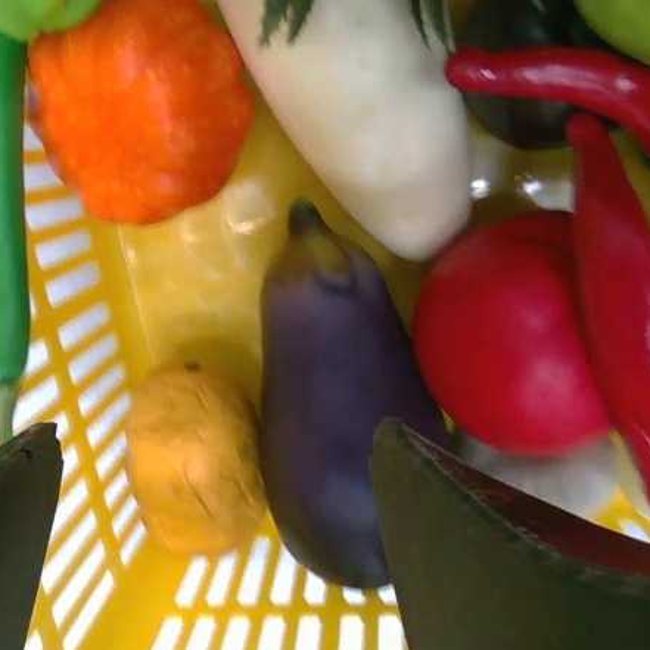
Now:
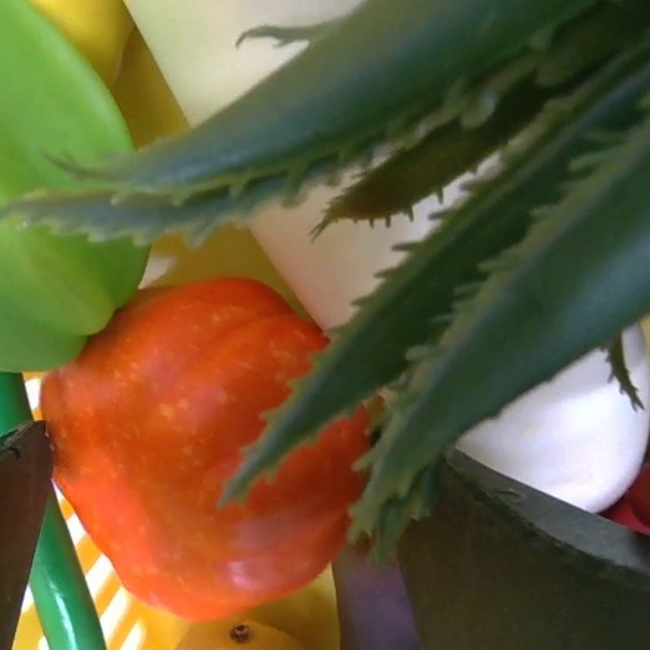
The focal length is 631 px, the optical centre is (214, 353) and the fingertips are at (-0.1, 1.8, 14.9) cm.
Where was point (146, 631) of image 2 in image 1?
[117, 344]
